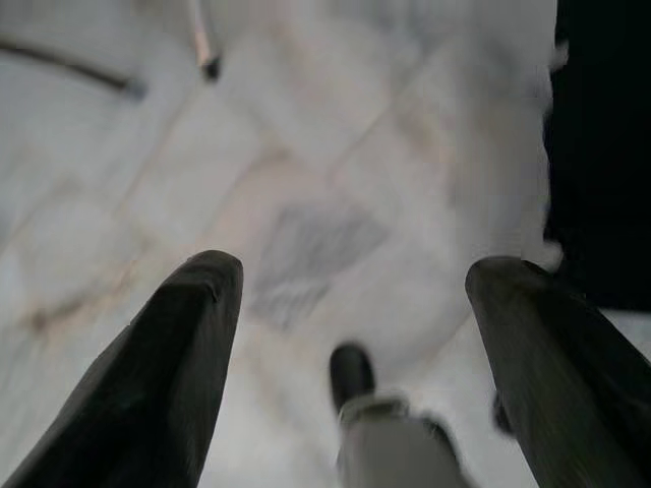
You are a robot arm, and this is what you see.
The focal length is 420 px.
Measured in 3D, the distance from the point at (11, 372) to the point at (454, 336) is 73.3 cm.
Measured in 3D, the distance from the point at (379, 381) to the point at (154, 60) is 71.7 cm.
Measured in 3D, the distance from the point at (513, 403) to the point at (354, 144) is 63.6 cm.
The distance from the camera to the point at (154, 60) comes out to 78.0 cm.
